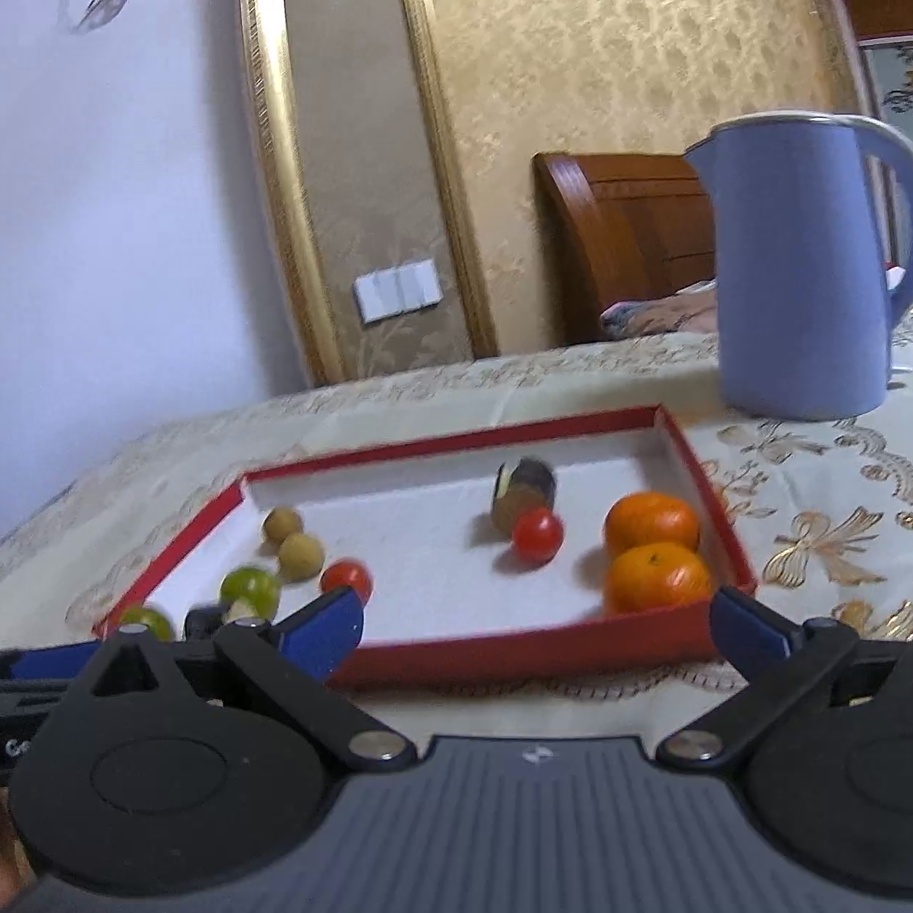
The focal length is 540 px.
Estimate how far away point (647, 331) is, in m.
1.10
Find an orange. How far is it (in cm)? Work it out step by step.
Location: (649, 576)
Endpoints: (605, 585), (706, 566)
Size in the image = sqrt((706 - 605)^2 + (585 - 566)^2) = 103 px
Actual size ≈ 4.0 cm
Depth = focal length * actual size / size in the image = 540 * 4.0 / 103 = 21.0 cm
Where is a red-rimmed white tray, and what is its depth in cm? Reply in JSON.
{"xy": [456, 609], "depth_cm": 24.9}
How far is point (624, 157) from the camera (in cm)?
127.6
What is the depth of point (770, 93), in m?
1.65
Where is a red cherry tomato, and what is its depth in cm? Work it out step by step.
Location: (536, 537)
Endpoints: (522, 559), (551, 512)
Size in the image = sqrt((551 - 522)^2 + (559 - 512)^2) = 55 px
Actual size ≈ 2.7 cm
Depth = focal length * actual size / size in the image = 540 * 2.7 / 55 = 26.5 cm
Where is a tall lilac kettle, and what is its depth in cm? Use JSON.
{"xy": [810, 315], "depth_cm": 34.6}
